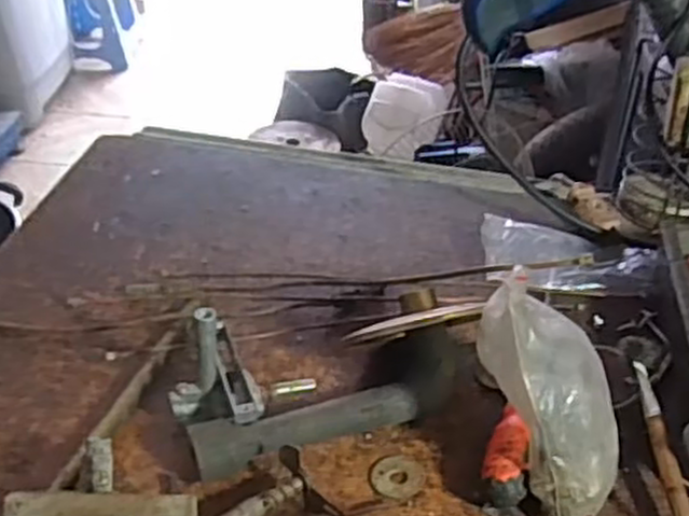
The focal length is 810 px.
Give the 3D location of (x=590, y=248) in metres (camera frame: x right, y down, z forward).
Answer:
(0.180, -0.008, 0.578)

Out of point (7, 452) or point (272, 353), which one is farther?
point (272, 353)

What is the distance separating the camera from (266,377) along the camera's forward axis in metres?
0.478

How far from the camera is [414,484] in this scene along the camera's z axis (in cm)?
41.2

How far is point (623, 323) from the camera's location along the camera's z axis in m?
0.518

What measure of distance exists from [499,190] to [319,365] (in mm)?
262

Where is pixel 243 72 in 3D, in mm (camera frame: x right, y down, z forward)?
(-313, -598, 2920)

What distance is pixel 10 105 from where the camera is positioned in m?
2.347

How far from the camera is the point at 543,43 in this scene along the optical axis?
2.062 metres

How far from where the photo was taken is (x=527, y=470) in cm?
38.8

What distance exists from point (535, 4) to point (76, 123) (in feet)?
7.088

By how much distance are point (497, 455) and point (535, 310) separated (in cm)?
8.0

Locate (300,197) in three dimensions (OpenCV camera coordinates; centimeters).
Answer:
(-2.9, -4.2, 63.3)

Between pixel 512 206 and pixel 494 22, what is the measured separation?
0.517ft

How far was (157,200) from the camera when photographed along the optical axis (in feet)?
2.043

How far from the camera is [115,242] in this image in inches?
22.71

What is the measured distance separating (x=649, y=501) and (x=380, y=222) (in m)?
0.293

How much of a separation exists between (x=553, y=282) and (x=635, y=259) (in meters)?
0.073

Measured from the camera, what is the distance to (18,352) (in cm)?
48.6
